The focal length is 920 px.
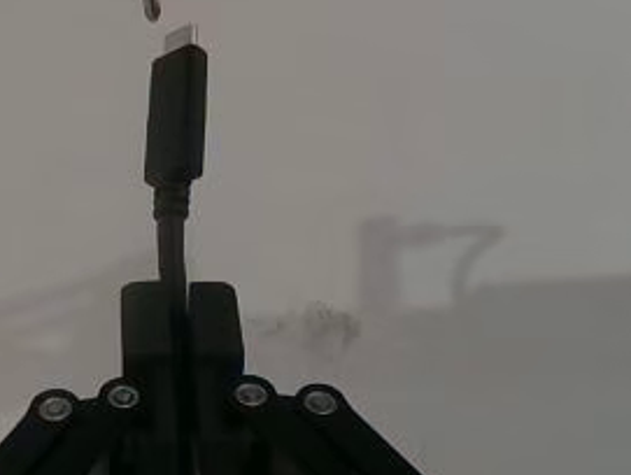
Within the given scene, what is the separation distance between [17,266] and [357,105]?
13.2 cm

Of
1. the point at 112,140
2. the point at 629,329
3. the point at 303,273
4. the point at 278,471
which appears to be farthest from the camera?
the point at 112,140

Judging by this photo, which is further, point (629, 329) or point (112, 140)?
point (112, 140)

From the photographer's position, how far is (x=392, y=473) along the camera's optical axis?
134mm

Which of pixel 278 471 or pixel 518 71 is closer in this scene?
pixel 278 471

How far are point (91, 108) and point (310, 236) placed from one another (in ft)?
0.362

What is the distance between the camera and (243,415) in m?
0.144

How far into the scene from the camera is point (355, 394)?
269 millimetres

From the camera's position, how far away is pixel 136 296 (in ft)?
0.515

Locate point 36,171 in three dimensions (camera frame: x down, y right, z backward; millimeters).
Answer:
(-25, -106, -339)

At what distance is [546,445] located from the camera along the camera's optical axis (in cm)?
25.2

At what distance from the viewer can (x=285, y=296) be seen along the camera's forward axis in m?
0.289

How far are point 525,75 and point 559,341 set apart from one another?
9.3cm

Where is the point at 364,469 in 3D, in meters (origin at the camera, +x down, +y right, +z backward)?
(0.033, 0.006, -0.135)

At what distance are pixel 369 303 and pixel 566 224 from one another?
61 mm

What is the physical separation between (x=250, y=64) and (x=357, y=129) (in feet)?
0.177

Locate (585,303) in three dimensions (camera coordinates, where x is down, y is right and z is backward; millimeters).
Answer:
(18, 72, -269)

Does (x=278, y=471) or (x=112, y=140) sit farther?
(x=112, y=140)

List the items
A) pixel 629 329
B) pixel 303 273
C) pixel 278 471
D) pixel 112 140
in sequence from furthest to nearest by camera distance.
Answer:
1. pixel 112 140
2. pixel 303 273
3. pixel 629 329
4. pixel 278 471

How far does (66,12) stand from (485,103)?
0.604ft

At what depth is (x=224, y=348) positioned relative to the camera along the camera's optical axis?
0.152 m

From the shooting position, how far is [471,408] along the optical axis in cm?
26.1

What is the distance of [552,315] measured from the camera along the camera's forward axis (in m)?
0.269
